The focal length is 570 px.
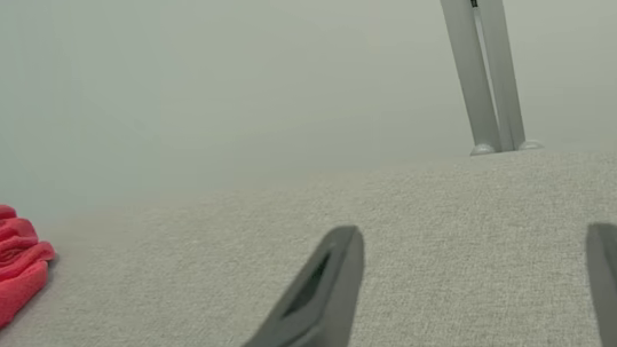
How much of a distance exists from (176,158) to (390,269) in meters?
0.72

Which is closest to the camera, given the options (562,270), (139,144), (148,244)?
(562,270)

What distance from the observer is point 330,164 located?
35.15 inches

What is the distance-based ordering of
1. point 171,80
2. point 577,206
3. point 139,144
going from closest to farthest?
point 577,206 → point 171,80 → point 139,144

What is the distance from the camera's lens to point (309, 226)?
439 mm

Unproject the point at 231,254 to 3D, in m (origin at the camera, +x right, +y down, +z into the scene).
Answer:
(-0.053, 0.060, 0.438)

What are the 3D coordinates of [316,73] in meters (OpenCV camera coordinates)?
(0.015, -0.141, 0.832)

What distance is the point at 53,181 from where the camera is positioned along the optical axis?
115.2cm

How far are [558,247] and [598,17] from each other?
1.469ft

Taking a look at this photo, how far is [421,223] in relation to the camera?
1.253 ft

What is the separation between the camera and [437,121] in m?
0.79

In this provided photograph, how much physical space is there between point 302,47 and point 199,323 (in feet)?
1.74

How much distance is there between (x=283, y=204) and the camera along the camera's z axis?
0.50 m

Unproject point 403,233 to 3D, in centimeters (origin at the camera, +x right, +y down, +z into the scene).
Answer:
(6.4, 4.0, 37.9)

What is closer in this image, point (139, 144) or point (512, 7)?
point (512, 7)

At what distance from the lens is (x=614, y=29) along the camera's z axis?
0.62 m

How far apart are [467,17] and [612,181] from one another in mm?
412

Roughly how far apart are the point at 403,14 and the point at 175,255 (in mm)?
442

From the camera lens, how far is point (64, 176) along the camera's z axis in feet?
3.72

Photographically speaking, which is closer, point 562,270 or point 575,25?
point 562,270

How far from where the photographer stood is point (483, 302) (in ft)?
0.94

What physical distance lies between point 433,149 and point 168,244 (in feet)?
1.43

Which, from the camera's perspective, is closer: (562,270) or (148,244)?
(562,270)
